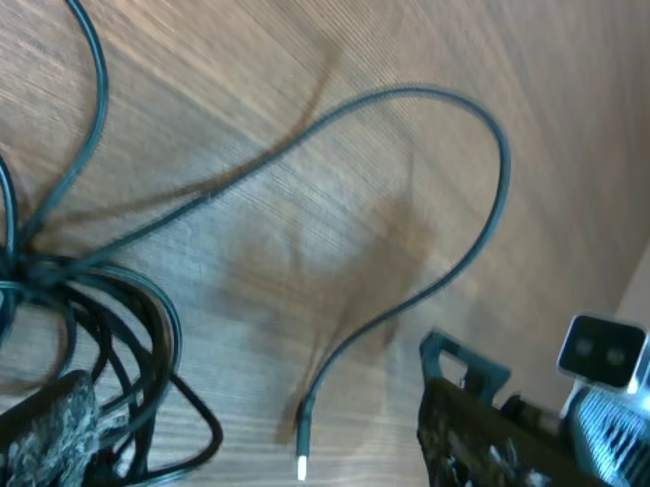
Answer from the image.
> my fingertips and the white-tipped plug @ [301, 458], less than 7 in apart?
no
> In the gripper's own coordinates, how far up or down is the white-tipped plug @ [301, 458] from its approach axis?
7.0 in down
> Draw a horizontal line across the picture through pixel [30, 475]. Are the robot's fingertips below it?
no
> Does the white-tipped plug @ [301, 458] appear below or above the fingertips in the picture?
below
